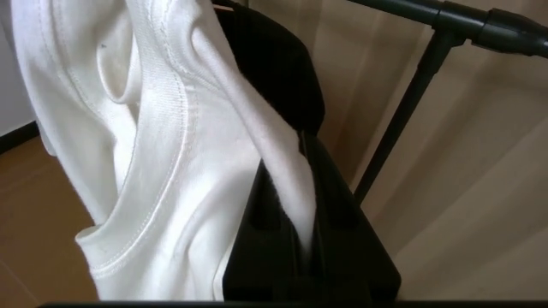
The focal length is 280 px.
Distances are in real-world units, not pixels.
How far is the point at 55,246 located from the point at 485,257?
62.71 inches

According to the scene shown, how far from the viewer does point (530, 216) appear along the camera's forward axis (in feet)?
1.908

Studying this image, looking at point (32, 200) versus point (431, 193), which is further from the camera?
point (32, 200)

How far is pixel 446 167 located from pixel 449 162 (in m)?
0.018

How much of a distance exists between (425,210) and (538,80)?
16.26 inches

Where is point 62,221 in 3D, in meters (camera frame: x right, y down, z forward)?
(-0.980, 0.317, 1.269)

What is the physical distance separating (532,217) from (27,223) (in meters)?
1.811

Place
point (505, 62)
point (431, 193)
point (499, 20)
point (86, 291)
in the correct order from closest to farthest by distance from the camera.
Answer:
point (499, 20), point (505, 62), point (431, 193), point (86, 291)

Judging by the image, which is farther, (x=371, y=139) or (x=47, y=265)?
(x=47, y=265)

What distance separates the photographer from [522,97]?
0.464 m

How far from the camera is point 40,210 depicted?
4.241ft

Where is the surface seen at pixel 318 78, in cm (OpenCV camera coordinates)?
(11.7, -18.9, 69.0)

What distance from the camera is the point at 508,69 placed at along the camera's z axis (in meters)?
0.453

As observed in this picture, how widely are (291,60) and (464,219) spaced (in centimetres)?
58.4

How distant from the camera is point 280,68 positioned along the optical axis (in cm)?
59.7

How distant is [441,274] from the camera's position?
0.874 meters

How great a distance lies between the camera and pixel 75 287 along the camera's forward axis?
1.082 m

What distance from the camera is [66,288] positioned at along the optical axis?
42.30 inches

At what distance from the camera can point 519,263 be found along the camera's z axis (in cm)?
67.1

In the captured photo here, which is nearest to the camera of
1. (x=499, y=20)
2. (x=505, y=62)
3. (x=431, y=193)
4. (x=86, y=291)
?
(x=499, y=20)

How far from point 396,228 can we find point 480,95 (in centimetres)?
50.0

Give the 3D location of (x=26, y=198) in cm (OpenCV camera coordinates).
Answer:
(-120.3, 22.3, 132.7)
